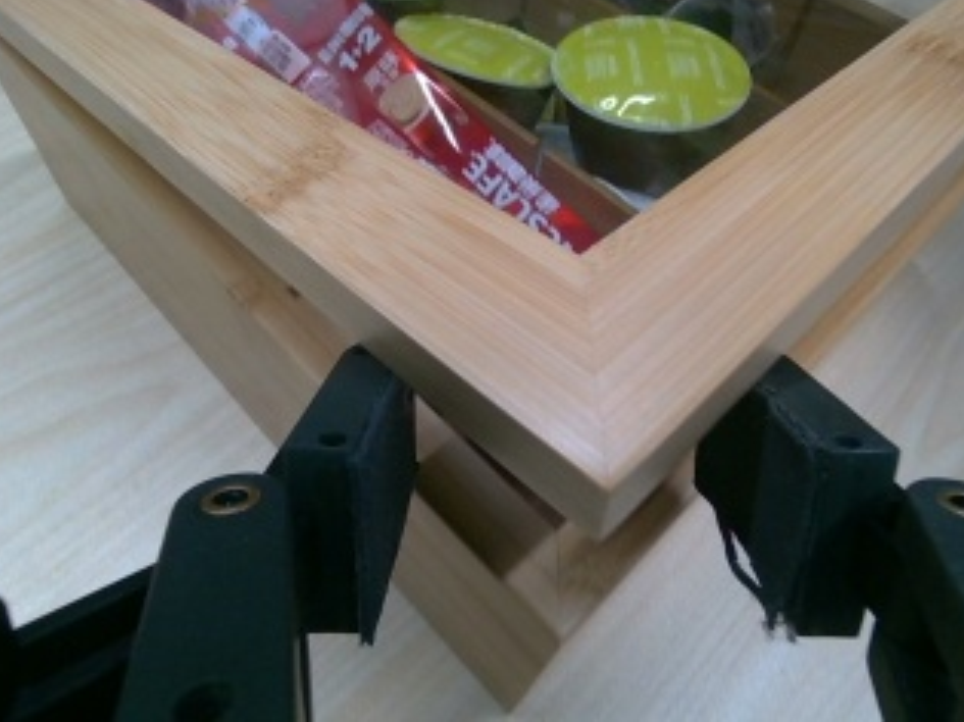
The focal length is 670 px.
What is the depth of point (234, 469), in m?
0.185
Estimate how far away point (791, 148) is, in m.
0.098
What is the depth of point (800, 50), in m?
0.237
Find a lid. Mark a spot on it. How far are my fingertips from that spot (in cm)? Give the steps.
Where the fingertips would meet: pixel (561, 399), depth ≈ 11.4 cm
Lid: pixel (650, 71), depth ≈ 17.5 cm
Ahead = object depth - fingertip depth = 17.5 - 11.4 = 6.1 cm
Right of the fingertips ≈ 2.9 cm
Down from the fingertips ≈ -8.2 cm
Straight-line distance = √(ahead² + right² + down²) = √(6.1² + 2.9² + (-8.2)²) = 10.6 cm
